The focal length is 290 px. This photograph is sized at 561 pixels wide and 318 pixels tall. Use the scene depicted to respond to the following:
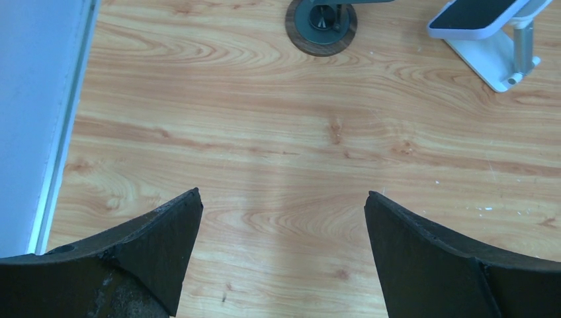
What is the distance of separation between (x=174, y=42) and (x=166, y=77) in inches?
1.94

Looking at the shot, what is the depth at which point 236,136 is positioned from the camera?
351 millimetres

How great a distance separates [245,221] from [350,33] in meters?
0.272

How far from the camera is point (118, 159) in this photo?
34.3 cm

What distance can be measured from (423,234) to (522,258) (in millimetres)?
26

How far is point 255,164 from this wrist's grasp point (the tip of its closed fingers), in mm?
201

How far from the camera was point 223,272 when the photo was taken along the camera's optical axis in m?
0.329

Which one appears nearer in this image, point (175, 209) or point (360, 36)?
point (175, 209)

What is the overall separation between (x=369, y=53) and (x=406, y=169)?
0.516 feet

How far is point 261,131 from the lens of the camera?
0.353 meters

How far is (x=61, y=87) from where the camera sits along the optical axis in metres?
0.370

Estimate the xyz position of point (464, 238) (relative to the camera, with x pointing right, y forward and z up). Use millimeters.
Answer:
(56, 89, -24)

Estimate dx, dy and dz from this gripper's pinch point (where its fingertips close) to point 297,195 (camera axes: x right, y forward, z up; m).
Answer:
(0.016, 0.194, -0.022)

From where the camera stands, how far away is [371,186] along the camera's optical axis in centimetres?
34.7

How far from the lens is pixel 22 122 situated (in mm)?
331

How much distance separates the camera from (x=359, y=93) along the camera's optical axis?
0.363 metres

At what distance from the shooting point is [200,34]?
0.368 meters

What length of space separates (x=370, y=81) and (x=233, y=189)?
219 millimetres

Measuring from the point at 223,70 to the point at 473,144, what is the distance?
1.082 feet

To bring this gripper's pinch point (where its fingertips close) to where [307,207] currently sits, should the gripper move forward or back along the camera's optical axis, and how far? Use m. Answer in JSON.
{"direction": "forward", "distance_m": 0.192}

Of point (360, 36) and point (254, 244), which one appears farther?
point (360, 36)

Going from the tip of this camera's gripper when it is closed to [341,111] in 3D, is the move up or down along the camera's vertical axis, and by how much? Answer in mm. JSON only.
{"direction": "up", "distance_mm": 80}

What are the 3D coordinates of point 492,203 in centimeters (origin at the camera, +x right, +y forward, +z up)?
(25.5, 34.8, -5.1)

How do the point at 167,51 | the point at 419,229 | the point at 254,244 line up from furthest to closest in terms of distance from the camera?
the point at 167,51
the point at 254,244
the point at 419,229

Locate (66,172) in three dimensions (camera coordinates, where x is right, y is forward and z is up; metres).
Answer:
(-0.264, 0.340, -0.013)

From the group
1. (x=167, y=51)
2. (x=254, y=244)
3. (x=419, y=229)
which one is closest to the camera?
(x=419, y=229)
